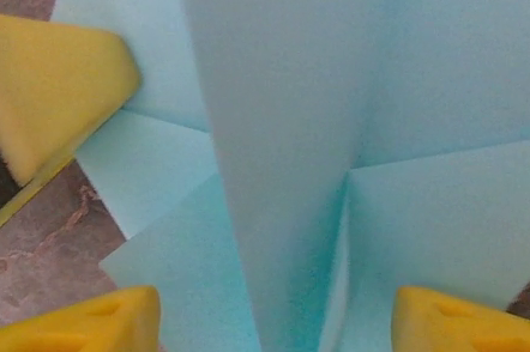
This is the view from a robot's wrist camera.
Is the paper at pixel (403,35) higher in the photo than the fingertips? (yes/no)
Yes.

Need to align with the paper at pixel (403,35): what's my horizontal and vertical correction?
Right by 27 millimeters; up by 48 millimeters.

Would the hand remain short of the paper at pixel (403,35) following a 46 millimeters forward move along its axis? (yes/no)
No.

